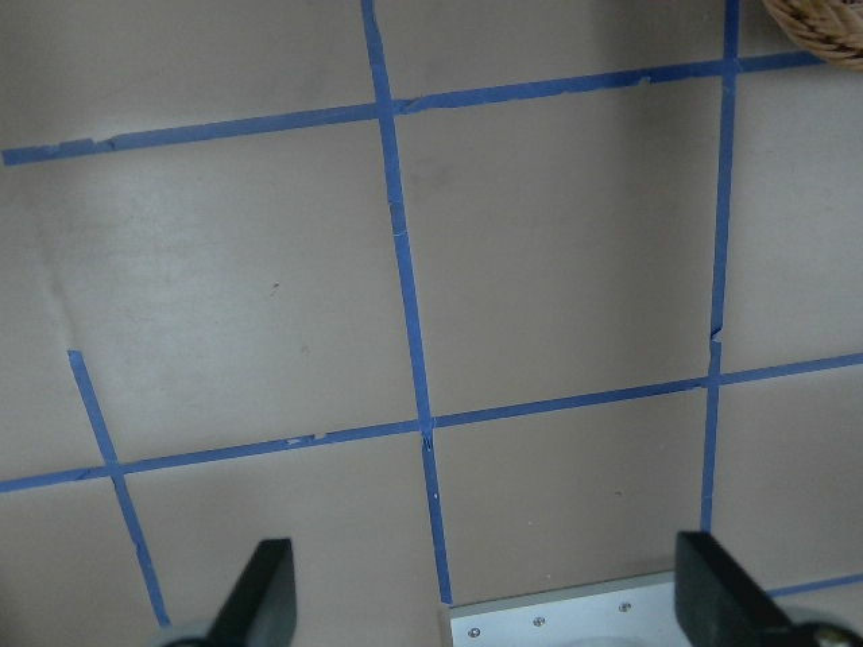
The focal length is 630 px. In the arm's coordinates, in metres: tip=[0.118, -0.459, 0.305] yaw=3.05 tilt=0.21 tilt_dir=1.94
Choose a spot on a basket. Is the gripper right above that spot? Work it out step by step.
Basket: pixel (825, 27)
Going straight down, the gripper lands at: (412, 285)
Gap right in the picture ≈ 0.235 m
Gap up in the picture ≈ 0.157 m
Picture right, in the arm's axes = (cos(yaw), sin(yaw)) = (cos(3.05), sin(3.05)) = (-0.996, 0.091)
Picture up, in the arm's axes = (-sin(yaw), cos(yaw)) = (-0.091, -0.996)
Move = gap right · picture right + gap up · picture up = 0.235 · (-0.996, 0.091) + 0.157 · (-0.091, -0.996) = (-0.248, -0.135) m
New position = tip + move = (0.118, -0.459) + (-0.248, -0.135) = (-0.130, -0.594) m
Length of the move = √((-0.248)² + (-0.135)²) = 0.282 m
Lined up (within 0.02 m)? 0.282 ≥ 0.02, so no
